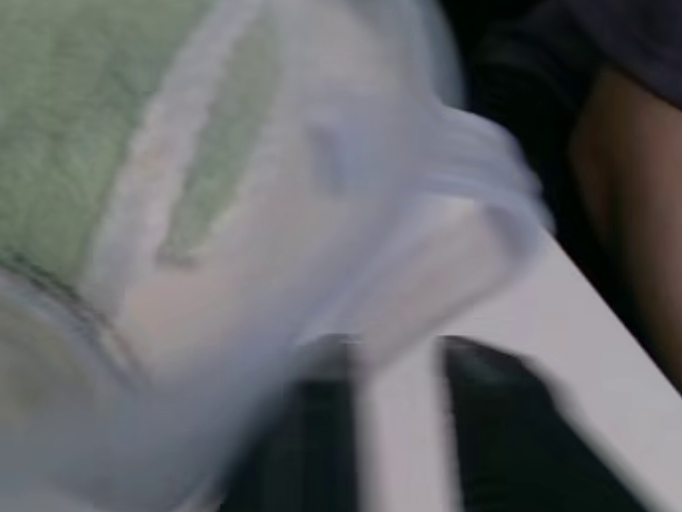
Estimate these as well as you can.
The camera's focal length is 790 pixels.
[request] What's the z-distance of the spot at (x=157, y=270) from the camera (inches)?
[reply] 6.5
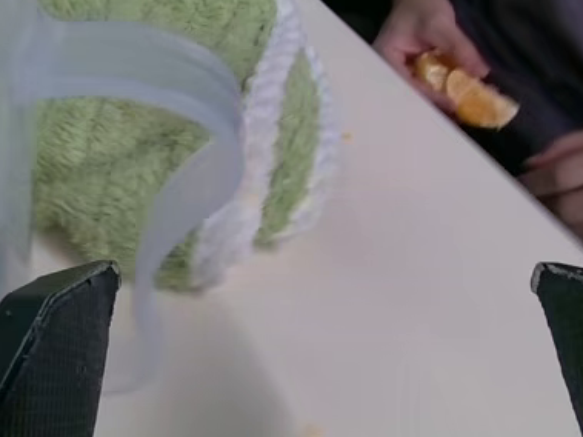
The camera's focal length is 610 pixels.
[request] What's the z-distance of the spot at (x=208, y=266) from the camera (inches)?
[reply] 6.3
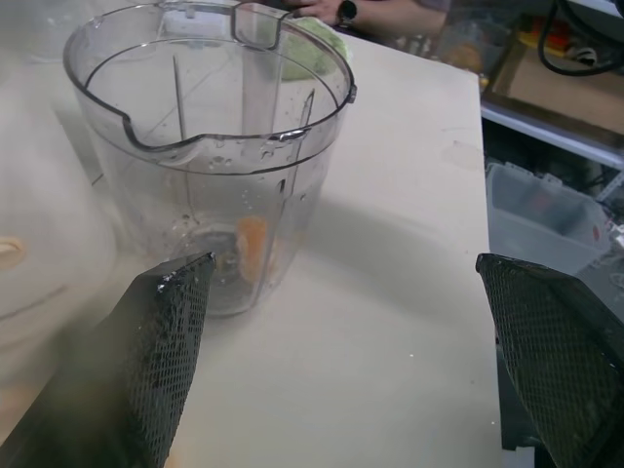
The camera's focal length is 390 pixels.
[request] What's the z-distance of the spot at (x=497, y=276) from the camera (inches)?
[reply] 3.6
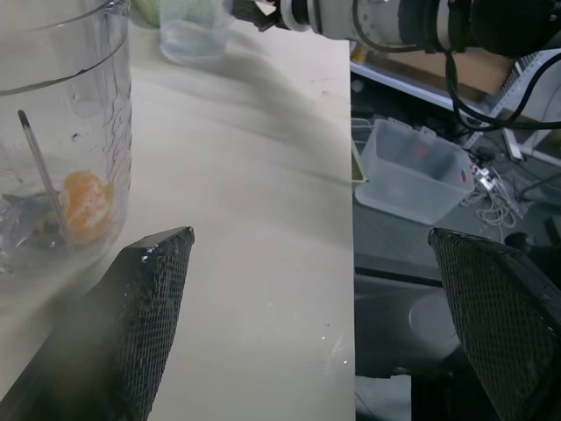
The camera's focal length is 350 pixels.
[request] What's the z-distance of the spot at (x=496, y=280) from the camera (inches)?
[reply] 2.8
